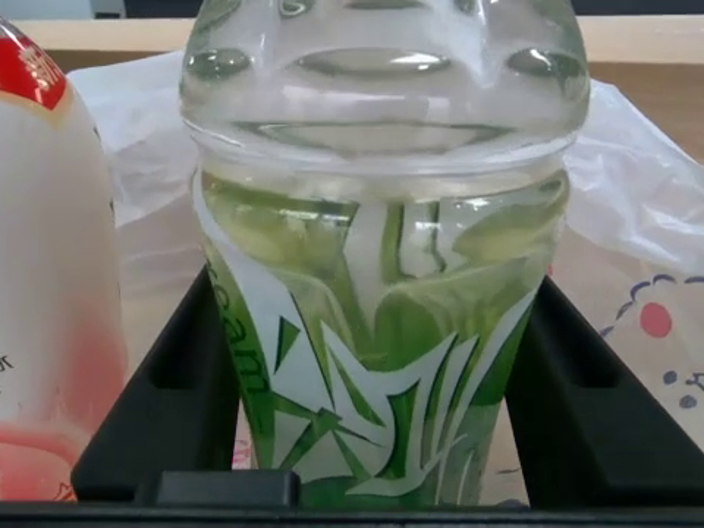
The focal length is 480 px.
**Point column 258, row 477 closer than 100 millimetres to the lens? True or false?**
true

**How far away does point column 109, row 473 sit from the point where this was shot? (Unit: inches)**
2.6 inches

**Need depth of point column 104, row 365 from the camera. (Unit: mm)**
147 millimetres

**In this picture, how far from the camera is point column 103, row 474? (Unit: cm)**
6.5 centimetres

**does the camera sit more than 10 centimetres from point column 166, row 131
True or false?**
true

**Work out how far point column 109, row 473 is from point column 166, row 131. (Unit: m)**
0.179 metres

